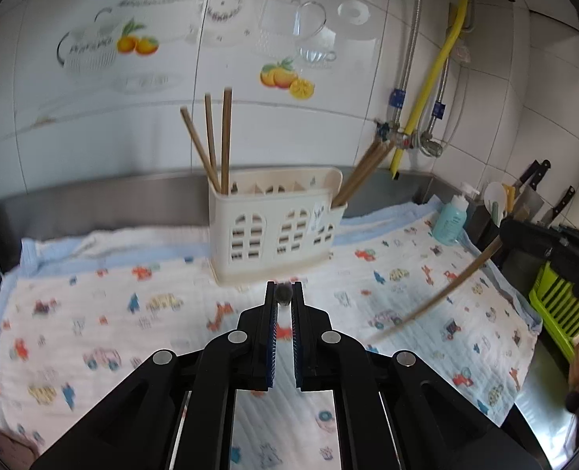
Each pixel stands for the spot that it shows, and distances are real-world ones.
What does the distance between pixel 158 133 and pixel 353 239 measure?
0.399m

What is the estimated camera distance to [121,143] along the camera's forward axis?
28.6 cm

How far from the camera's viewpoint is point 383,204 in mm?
581

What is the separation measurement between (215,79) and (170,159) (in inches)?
5.60

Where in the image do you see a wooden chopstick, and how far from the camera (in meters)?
(284, 292), 0.119 meters

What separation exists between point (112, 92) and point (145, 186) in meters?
0.159

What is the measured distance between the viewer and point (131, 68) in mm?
226

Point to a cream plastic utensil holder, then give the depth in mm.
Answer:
(274, 233), 305 mm

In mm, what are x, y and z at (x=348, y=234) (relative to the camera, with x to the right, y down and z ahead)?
(119, -1, 484)

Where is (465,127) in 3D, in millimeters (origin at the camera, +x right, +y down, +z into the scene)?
(489, -291, 494)

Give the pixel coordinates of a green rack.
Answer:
[558,304]

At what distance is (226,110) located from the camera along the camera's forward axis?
0.189m

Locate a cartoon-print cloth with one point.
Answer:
(125, 319)

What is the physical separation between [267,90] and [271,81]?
17mm

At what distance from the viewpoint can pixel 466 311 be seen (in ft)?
1.123

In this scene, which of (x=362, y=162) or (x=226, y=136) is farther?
(x=362, y=162)

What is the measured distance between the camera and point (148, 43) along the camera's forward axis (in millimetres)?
214

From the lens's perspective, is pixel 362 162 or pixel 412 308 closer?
pixel 362 162

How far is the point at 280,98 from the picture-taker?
0.353 m

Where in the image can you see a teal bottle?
[450,221]

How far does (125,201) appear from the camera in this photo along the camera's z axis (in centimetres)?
31.6

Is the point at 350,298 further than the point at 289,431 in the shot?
Yes
